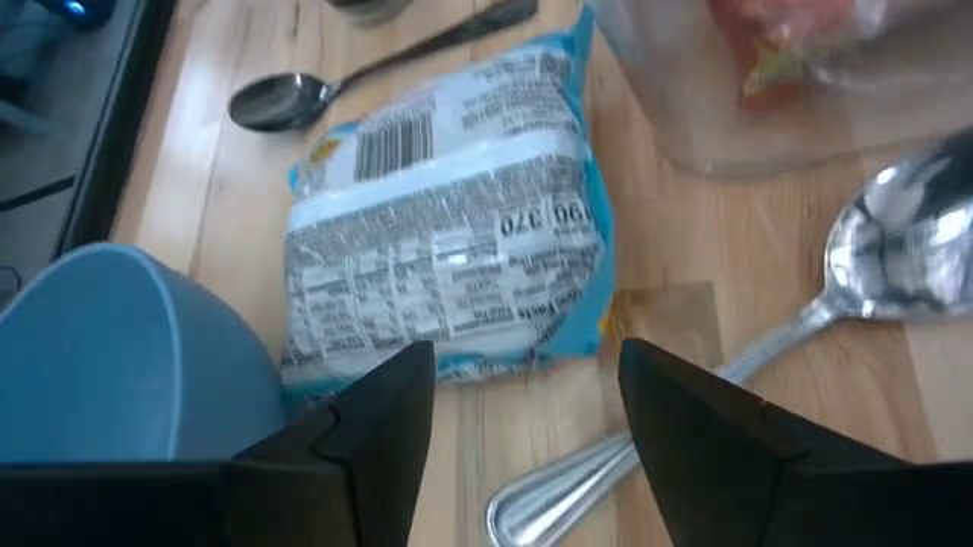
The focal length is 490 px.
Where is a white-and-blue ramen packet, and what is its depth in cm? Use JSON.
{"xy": [441, 228], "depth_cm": 15.3}
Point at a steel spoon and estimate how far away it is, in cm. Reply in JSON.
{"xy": [852, 281], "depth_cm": 13.1}
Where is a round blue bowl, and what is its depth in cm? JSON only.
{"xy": [113, 365], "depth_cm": 22.1}
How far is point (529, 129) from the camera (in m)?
0.152
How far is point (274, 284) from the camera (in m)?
0.243
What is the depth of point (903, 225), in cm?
12.3
